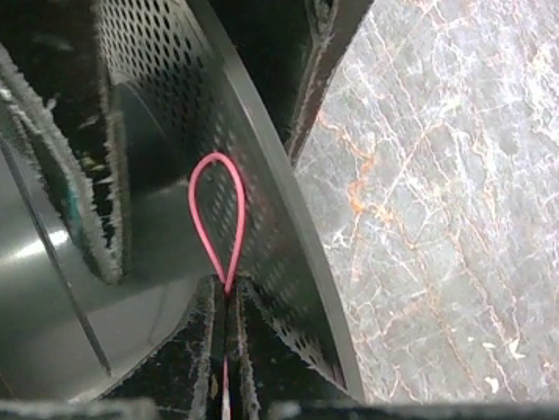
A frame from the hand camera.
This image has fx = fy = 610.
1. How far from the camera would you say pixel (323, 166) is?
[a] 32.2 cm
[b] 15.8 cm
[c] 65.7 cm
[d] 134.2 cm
a
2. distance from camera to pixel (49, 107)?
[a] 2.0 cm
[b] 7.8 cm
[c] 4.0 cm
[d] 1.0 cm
b
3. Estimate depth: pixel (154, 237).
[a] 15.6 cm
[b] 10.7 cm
a
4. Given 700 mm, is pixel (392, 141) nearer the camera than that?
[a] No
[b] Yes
b
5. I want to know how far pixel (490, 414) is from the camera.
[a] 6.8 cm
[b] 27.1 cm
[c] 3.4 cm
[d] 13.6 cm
c
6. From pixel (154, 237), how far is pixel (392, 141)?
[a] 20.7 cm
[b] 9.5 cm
a
